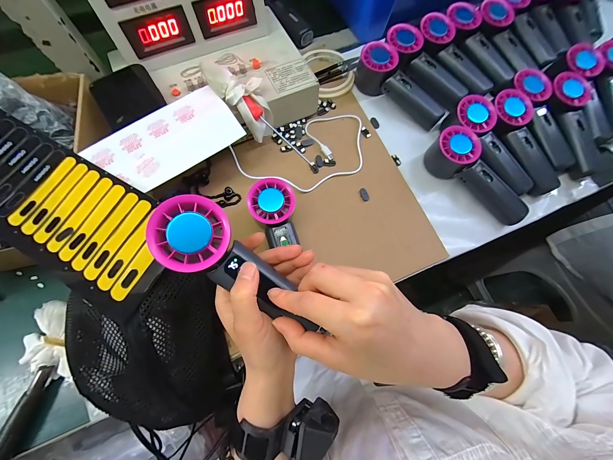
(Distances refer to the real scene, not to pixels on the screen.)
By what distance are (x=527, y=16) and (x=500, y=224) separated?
36.6 centimetres

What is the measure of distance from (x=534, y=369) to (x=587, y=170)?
35.0 centimetres

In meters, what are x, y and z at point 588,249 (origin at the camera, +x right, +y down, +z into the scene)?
(0.631, 0.043, 0.592)

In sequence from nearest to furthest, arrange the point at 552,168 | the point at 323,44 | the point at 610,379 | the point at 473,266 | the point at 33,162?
the point at 610,379
the point at 33,162
the point at 552,168
the point at 323,44
the point at 473,266

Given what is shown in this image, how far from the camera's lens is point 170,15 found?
13.13 inches

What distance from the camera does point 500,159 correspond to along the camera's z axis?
0.372 meters

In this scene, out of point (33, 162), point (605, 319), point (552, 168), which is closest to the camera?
point (33, 162)

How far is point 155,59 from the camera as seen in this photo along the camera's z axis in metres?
0.355

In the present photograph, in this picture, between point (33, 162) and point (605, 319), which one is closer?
point (33, 162)

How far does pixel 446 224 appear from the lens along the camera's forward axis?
37.7 centimetres

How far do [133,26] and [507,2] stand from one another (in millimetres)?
562

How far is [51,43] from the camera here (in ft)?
1.020

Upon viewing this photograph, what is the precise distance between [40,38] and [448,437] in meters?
0.586

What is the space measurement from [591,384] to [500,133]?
1.031ft

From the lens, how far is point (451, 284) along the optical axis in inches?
40.27

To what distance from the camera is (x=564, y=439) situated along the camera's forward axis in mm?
185

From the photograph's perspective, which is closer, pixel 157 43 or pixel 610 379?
pixel 610 379

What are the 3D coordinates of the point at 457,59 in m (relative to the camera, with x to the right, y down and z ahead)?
(0.244, -0.276, 0.427)

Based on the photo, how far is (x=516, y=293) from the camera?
3.392 ft

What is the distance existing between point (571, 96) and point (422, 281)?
84.2cm

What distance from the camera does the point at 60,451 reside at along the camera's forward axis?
0.486 metres

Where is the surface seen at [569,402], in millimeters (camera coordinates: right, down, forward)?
(217, 143, 219)

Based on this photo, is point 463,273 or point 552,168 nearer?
point 552,168
